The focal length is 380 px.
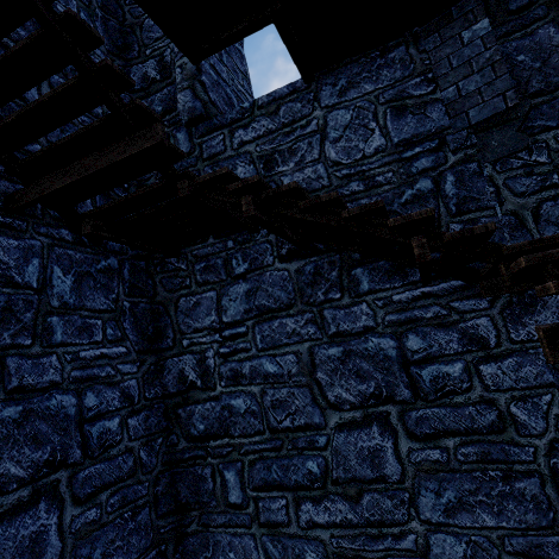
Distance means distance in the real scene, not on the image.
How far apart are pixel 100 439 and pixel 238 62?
7.13 meters

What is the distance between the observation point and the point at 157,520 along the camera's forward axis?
4.98 m

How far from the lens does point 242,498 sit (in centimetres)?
500

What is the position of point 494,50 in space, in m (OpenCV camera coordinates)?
(2.39, -2.57, 4.31)

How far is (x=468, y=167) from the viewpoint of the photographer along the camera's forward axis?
175 inches

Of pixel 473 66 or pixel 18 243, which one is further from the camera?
pixel 473 66

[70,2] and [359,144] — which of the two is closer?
[359,144]

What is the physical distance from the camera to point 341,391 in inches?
184

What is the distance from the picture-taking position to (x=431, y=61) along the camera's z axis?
4.70 m

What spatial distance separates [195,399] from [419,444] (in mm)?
2916

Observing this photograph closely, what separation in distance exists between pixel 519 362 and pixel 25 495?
16.5 ft

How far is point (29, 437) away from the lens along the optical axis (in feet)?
12.0

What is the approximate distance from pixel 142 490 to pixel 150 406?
101 centimetres

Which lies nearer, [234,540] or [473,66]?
[473,66]

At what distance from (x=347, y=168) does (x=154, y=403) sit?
4162mm

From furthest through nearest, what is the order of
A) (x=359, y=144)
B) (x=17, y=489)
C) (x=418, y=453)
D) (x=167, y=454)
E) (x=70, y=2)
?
1. (x=70, y=2)
2. (x=167, y=454)
3. (x=359, y=144)
4. (x=418, y=453)
5. (x=17, y=489)

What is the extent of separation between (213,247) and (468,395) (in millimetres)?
3673

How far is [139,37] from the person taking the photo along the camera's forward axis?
657 centimetres

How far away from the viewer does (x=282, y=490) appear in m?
4.82

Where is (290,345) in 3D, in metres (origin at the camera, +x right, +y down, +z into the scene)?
(0.13, 0.84, 4.98)

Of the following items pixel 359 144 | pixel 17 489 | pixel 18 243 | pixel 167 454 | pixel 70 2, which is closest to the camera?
pixel 17 489

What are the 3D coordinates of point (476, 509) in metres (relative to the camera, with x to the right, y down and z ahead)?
(1.99, 2.33, 4.10)

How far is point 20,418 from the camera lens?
3.64 m
